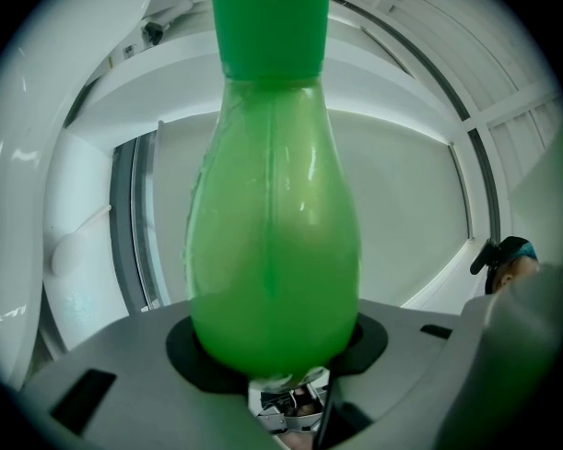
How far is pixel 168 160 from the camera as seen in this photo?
304mm

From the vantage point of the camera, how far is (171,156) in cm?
30.7

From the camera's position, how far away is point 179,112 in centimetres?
31.6

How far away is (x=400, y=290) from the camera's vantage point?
1.390ft

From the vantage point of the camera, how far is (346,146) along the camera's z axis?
16.59 inches

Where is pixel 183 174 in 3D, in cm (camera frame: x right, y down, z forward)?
(-26.0, -13.5, 31.2)

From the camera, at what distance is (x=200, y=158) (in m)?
0.325

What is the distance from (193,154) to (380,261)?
0.665 metres

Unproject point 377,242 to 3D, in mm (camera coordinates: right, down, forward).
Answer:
(320, 60, 414)

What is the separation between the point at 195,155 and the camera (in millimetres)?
322

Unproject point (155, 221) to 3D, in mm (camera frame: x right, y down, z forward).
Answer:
(-338, -8, 294)

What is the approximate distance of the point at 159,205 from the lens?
0.295 meters

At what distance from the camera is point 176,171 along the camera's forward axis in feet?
1.012

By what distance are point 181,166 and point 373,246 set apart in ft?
2.059
